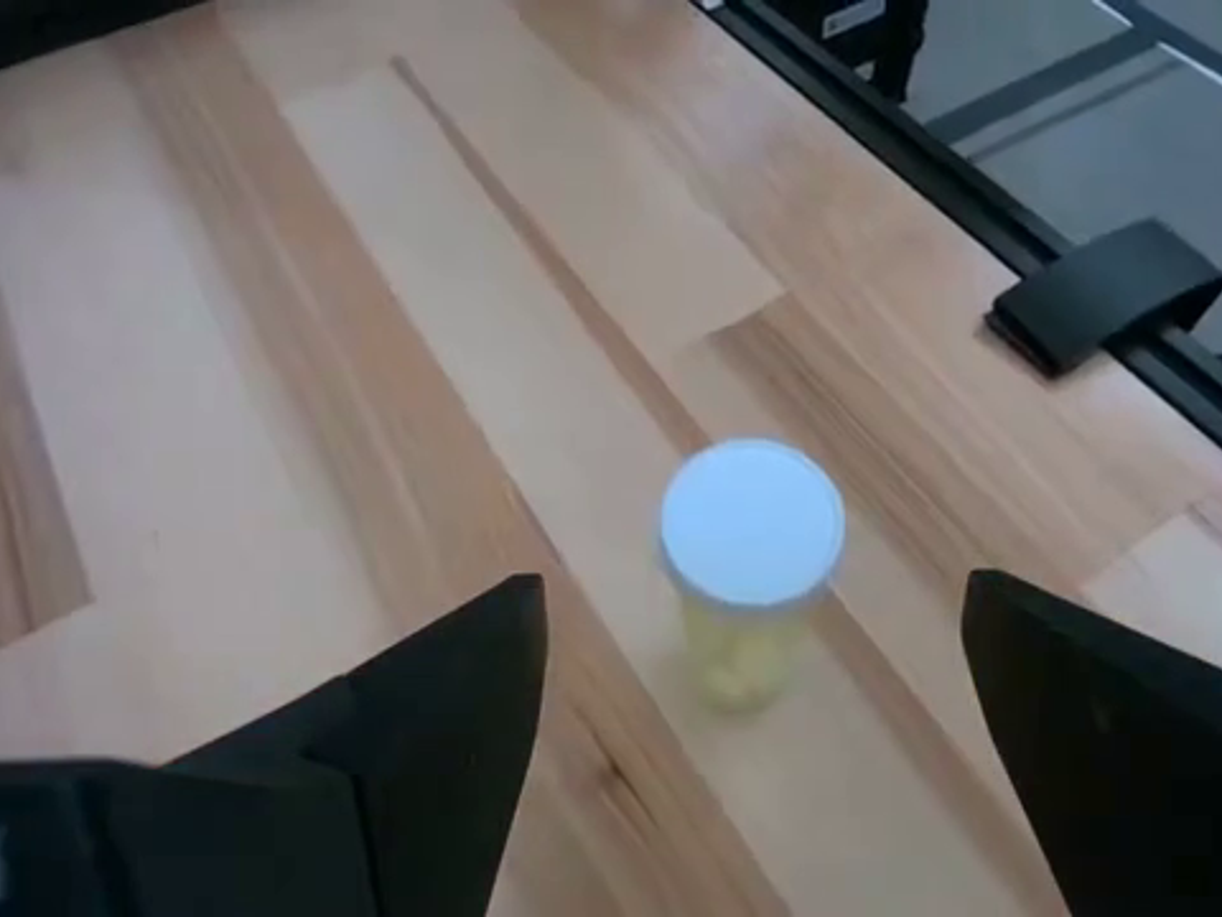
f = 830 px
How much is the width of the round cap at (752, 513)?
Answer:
2.5 cm
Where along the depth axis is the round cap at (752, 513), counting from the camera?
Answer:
11.5 cm
